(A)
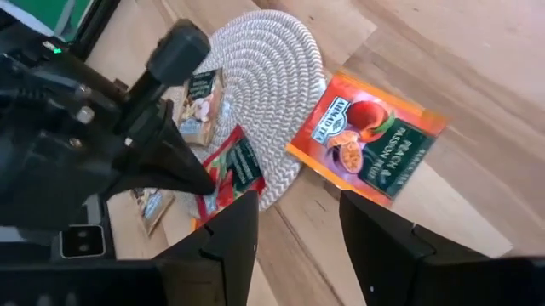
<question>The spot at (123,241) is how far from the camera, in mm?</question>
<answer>I'd estimate 318mm.</answer>
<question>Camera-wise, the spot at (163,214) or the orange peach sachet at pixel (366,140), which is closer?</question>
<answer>The orange peach sachet at pixel (366,140) is closer.</answer>
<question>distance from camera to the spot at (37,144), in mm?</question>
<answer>Depth: 143mm.</answer>
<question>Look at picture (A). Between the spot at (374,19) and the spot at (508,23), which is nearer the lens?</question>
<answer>The spot at (508,23), it seems.</answer>
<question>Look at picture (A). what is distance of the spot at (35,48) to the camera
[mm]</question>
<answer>Around 150mm.</answer>
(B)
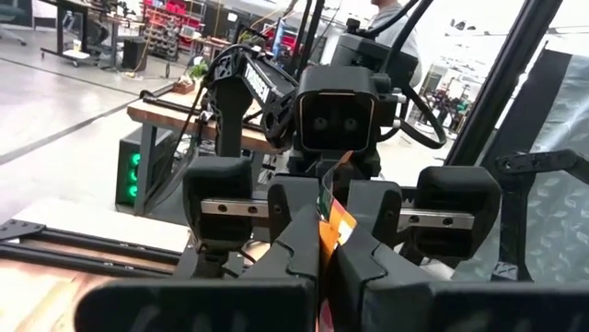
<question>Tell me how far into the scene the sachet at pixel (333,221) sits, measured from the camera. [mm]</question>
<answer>The camera is 89mm from the sachet at pixel (333,221).</answer>
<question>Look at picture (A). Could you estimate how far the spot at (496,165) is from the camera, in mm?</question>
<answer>Roughly 132mm.</answer>
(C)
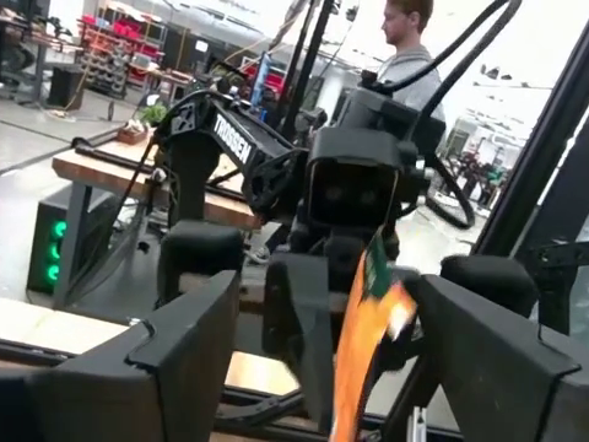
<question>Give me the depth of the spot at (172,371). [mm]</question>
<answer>Roughly 62mm from the viewpoint.</answer>
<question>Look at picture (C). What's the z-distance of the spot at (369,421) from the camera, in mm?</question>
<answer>634mm from the camera.</answer>
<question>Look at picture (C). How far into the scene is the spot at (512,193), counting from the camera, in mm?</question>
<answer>That's 486mm.</answer>
